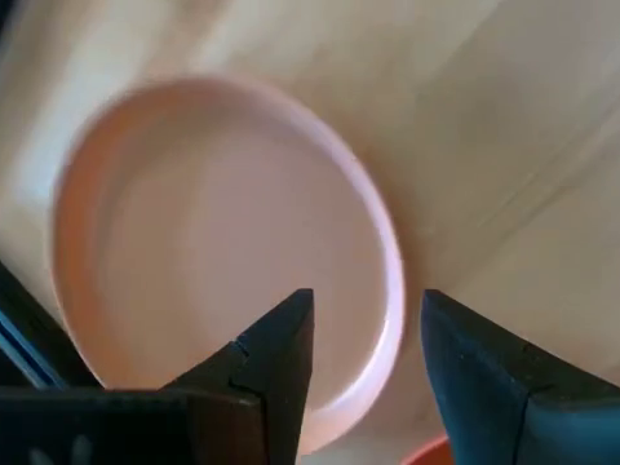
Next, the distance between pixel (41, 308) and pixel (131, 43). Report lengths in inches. 6.8
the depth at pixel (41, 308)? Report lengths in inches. 10.6
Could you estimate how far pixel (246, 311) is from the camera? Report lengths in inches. 8.7
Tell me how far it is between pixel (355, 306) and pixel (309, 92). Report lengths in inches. 3.9
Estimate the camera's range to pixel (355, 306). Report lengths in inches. 7.8
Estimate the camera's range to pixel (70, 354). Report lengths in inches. 10.4
